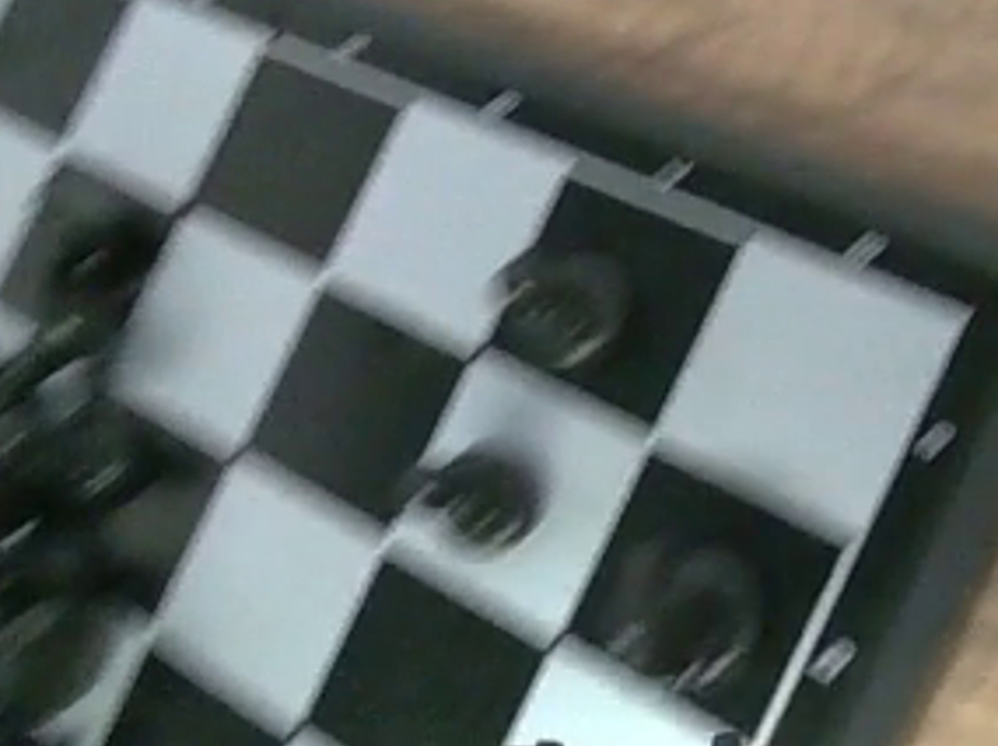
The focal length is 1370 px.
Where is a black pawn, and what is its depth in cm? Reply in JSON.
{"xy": [484, 495], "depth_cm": 19.0}
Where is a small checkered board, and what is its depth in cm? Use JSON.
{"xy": [842, 373], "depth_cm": 18.6}
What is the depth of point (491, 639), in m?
0.197
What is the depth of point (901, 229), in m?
0.187
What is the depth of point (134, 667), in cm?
21.9
